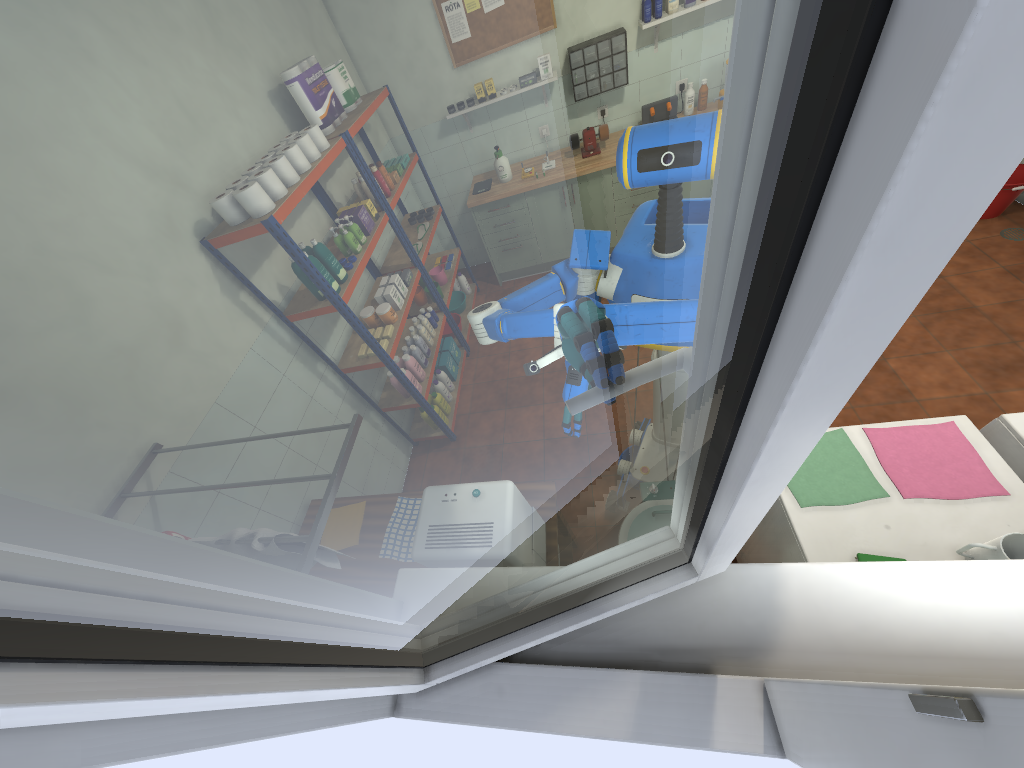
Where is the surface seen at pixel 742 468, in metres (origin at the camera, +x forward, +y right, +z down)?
(0.254, 0.161, 0.059)

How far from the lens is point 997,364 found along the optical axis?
198.9 centimetres

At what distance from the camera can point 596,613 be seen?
517 mm

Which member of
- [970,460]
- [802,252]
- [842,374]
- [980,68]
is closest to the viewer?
[980,68]

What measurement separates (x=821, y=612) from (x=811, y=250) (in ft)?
2.099

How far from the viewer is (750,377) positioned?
0.630 feet

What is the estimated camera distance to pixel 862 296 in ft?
0.440

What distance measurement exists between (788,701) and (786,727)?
50mm

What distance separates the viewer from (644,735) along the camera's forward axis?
0.466m

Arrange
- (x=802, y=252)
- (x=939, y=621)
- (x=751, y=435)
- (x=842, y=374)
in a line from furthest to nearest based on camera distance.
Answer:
(x=939, y=621) > (x=751, y=435) > (x=842, y=374) > (x=802, y=252)

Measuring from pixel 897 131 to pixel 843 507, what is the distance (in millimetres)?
1433

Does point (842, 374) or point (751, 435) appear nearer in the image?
point (842, 374)

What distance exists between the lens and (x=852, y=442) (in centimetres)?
120.6

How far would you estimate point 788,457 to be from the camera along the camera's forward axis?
244mm

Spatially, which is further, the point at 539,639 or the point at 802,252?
the point at 539,639

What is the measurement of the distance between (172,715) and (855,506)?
5.087ft

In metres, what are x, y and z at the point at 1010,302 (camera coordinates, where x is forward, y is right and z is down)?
(2.169, 2.981, -0.487)

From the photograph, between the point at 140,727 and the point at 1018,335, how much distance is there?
364.9cm

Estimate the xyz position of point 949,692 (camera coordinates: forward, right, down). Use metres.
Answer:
(0.174, 0.210, 0.148)

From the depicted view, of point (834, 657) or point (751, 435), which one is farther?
point (834, 657)

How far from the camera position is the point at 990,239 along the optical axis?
2.458m

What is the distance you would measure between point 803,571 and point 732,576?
100 millimetres

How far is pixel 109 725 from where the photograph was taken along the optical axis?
0.883 ft
